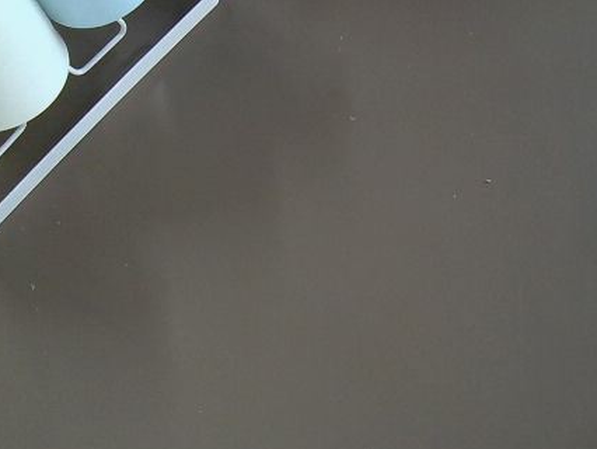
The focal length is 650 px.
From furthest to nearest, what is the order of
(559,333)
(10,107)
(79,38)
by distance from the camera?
(79,38) > (559,333) > (10,107)

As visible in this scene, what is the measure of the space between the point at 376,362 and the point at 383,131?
13.9cm

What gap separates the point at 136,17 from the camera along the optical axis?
16.90 inches

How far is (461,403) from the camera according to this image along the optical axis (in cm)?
36.3

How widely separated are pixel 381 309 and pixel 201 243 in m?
0.12

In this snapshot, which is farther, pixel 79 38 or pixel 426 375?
pixel 79 38

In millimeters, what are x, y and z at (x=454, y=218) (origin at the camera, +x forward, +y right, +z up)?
(383, 92, 4)

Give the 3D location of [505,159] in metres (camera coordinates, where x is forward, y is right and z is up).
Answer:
(0.385, 0.123, 0.039)

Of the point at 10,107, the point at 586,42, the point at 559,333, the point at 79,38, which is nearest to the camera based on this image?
the point at 10,107

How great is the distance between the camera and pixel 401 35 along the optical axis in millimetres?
407

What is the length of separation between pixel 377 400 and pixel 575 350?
0.381 ft

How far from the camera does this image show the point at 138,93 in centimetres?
42.2

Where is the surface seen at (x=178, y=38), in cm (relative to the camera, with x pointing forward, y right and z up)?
(42.4, -7.5, 11.6)

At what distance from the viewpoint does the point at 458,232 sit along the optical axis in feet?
1.25

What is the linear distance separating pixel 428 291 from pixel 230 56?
7.48 inches

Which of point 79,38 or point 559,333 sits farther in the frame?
point 79,38

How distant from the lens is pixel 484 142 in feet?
1.27

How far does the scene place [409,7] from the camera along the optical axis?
40.9 cm

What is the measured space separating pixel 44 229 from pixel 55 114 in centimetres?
7.3

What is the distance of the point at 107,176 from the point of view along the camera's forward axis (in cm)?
41.5

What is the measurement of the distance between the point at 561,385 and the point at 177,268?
0.770 feet

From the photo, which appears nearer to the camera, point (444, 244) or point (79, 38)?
point (444, 244)

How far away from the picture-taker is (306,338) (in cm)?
38.1
